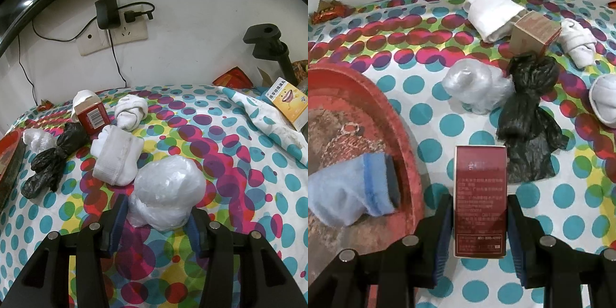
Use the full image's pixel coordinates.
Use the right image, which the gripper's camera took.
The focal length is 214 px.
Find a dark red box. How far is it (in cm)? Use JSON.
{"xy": [480, 198], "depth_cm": 10.8}
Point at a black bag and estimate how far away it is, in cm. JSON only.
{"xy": [527, 118], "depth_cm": 18.1}
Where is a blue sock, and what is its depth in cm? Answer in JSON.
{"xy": [346, 193], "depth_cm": 14.1}
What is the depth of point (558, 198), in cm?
19.2
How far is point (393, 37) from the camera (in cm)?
24.0
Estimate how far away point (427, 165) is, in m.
0.20
